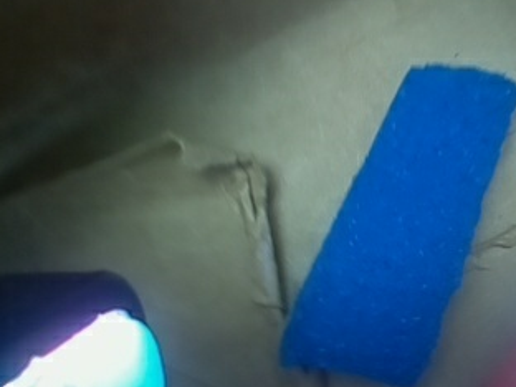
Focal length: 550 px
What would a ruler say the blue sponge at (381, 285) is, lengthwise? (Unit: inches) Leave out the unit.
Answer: 2.7
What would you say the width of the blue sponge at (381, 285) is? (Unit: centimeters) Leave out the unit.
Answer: 2.7
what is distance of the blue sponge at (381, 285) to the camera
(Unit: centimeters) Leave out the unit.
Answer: 10.8
